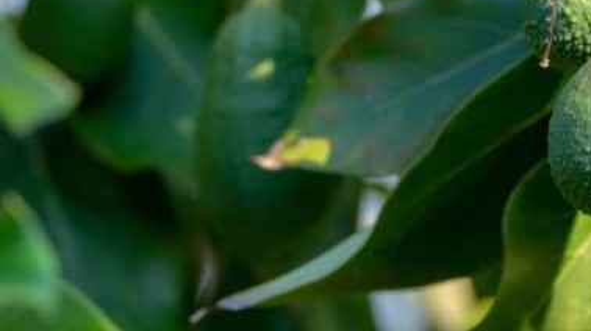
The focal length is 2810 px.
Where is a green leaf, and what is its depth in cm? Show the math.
Position in the image: (438, 200)
Opposite edges: (232, 309), (557, 88)
Span in pixels = √((557 − 232)² + (309 − 88)²) = 393 px
True span ≈ 17.4 cm
Depth = focal length × true span / span in pixels = 2810 × 17.4 / 393 = 124.4 cm
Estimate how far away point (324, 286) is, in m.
1.239
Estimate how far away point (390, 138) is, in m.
1.281
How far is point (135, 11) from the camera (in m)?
1.617
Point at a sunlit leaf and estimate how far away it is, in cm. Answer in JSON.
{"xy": [543, 300], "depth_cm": 121.9}
